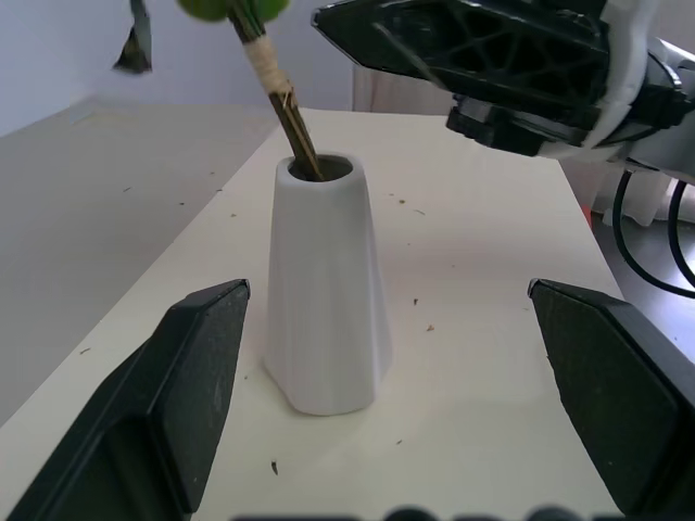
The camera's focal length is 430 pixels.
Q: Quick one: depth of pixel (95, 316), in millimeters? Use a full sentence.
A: Pixel (95, 316) is at a depth of 321 millimeters.
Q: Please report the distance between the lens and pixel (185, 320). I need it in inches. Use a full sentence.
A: Along the camera's viewing axis, pixel (185, 320) is 2.9 inches out.
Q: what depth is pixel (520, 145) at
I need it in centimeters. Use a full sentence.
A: The estimated depth of pixel (520, 145) from the camera is 16.9 centimeters.
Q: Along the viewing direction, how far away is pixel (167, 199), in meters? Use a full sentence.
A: Seen from the camera, pixel (167, 199) lies at a depth of 0.467 meters.
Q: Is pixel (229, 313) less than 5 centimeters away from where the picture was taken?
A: No
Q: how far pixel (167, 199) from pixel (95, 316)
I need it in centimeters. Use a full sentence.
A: Measured in 3D, the distance from pixel (167, 199) to pixel (95, 316) is 18.4 centimeters.
